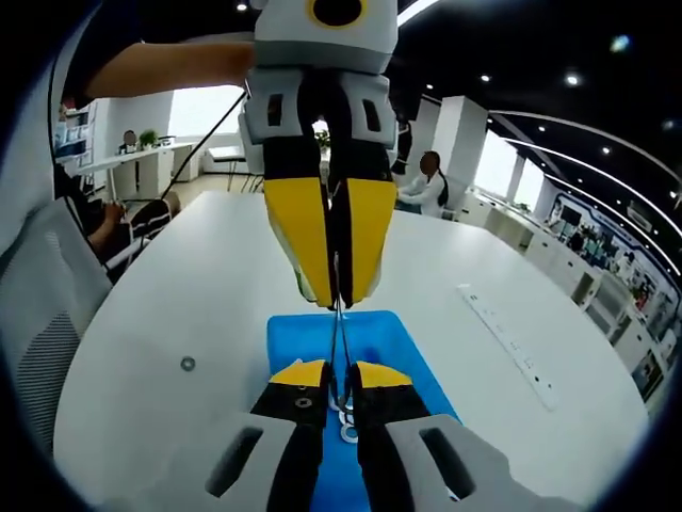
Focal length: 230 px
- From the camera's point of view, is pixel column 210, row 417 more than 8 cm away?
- yes
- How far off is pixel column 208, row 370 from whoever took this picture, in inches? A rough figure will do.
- 6 in
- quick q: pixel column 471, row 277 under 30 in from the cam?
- yes
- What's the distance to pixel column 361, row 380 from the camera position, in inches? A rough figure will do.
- 4 in
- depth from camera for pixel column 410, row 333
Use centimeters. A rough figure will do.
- 27 cm
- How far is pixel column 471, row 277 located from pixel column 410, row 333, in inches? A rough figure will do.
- 11 in
